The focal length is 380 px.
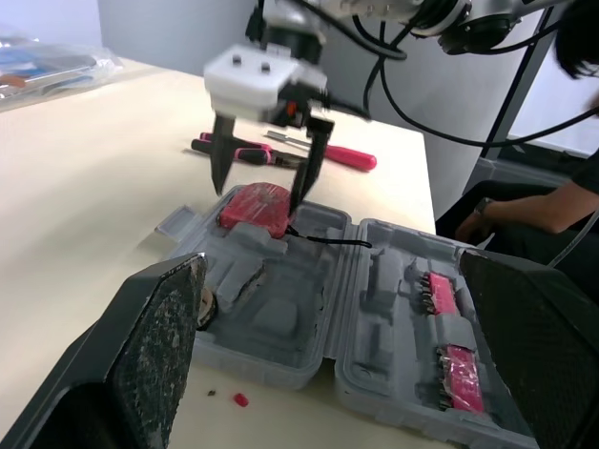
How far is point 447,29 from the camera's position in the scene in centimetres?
31.9

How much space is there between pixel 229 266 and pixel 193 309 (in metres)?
0.181

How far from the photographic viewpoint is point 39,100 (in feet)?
1.765

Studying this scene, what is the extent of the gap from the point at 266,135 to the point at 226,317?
0.382 metres

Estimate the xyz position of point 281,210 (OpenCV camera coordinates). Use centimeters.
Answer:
(-1.5, -1.3, 33.5)

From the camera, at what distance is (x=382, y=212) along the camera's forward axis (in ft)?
1.347

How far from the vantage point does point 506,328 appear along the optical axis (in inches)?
3.17

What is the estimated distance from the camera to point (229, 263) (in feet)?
0.894

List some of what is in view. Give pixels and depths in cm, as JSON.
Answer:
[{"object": "person", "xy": [556, 201], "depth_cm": 75.3}]

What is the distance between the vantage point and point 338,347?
0.218m

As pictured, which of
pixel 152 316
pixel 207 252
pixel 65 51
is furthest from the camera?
pixel 65 51

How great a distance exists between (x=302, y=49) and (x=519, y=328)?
25.1 cm

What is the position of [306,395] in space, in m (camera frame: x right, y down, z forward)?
(0.004, 0.093, 0.204)

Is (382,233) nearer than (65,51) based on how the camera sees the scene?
Yes

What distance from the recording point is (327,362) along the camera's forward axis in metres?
0.224

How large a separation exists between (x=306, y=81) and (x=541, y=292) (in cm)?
22.8

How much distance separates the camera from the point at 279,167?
1.549 feet

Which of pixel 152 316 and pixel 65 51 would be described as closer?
pixel 152 316
